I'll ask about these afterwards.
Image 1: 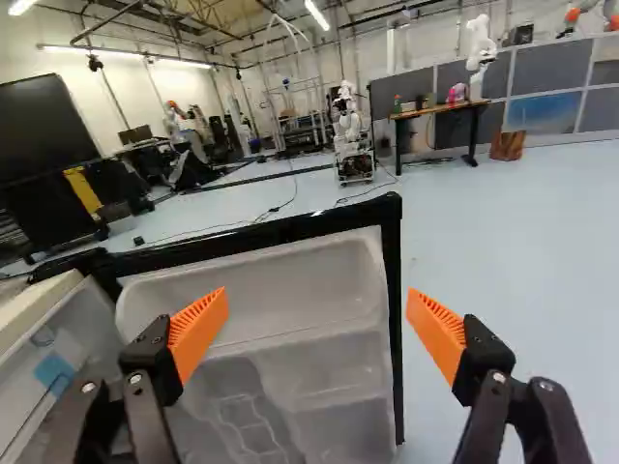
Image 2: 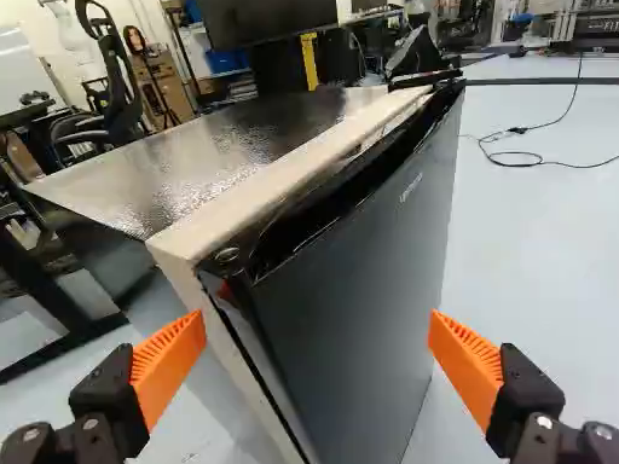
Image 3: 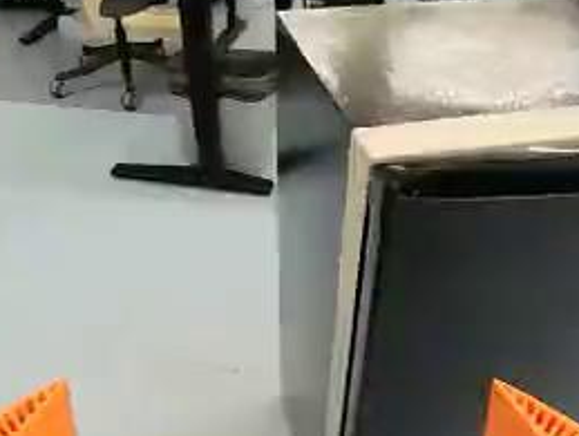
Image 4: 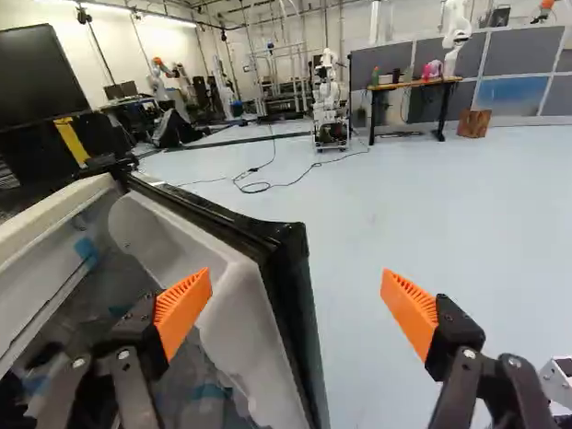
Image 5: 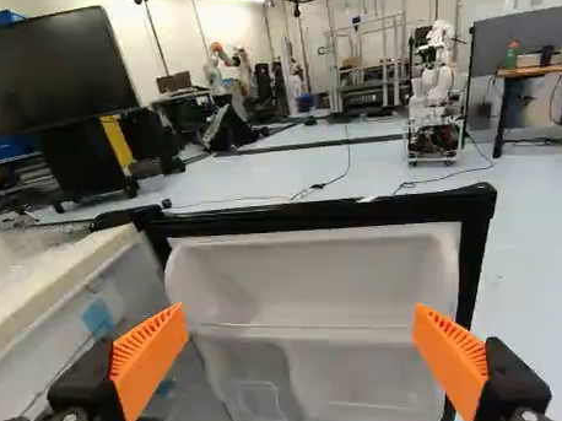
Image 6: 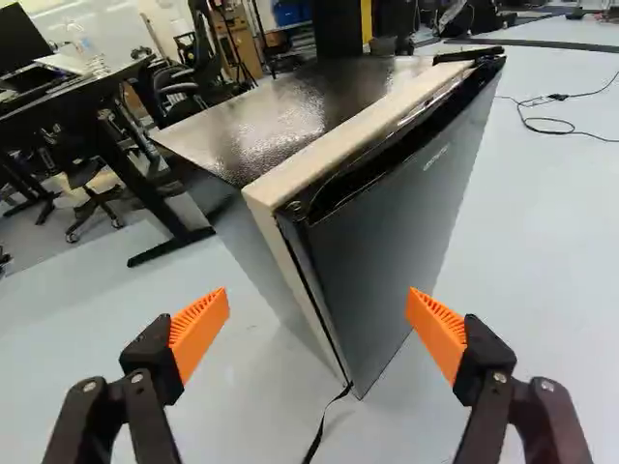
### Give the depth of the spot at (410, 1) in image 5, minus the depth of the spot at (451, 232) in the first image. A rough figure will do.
4.7 m

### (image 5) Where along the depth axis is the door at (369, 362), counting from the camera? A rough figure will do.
0.4 m

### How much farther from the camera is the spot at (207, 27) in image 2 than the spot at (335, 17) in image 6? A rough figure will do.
0.7 m

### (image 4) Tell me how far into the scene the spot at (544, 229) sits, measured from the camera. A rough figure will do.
1.2 m

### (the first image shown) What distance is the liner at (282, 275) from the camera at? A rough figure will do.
0.3 m

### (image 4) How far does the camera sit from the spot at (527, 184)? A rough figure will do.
1.6 m

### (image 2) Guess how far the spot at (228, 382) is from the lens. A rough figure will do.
0.3 m

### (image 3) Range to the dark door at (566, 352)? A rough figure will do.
0.5 m

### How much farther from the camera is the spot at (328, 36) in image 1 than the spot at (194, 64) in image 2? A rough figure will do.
1.7 m

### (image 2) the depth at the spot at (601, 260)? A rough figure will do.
1.1 m

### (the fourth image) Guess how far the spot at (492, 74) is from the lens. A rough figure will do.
2.7 m

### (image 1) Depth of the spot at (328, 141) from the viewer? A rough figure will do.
5.6 m

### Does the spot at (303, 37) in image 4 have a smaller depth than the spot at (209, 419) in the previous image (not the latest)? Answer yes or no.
No

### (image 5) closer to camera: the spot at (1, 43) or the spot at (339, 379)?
The spot at (339, 379)

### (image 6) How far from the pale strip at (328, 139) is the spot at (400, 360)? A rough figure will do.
0.8 m

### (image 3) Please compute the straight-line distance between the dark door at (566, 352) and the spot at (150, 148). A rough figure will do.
1.8 m

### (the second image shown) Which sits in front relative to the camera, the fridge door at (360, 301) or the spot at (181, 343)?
The spot at (181, 343)

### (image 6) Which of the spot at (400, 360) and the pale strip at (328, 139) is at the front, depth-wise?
The pale strip at (328, 139)

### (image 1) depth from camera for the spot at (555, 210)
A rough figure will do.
1.7 m

